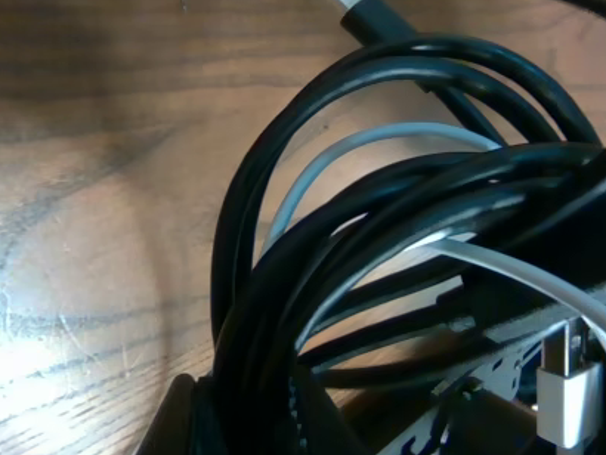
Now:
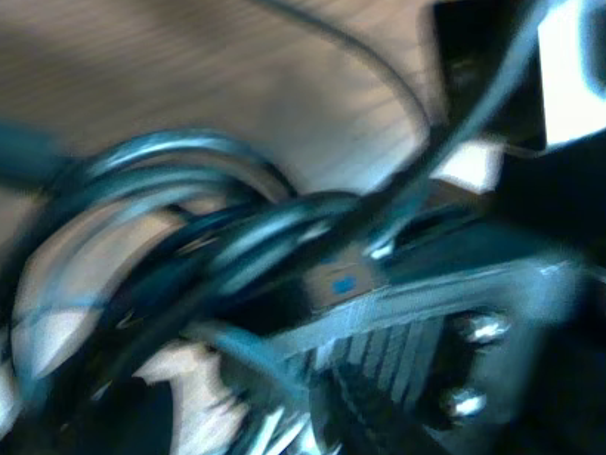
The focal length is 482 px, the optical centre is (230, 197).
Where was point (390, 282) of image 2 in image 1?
moved
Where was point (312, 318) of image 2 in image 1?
moved
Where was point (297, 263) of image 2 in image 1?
on the gripper
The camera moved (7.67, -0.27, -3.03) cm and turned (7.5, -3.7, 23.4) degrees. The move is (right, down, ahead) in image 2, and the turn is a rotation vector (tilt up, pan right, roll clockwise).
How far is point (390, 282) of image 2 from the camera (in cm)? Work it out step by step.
Match in image 1: it moved, so can't triangulate
Depth by eye ~ 10.0 cm
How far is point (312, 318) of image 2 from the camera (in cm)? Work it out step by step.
Match in image 1: it moved, so can't triangulate
Depth by eye ~ 10.0 cm
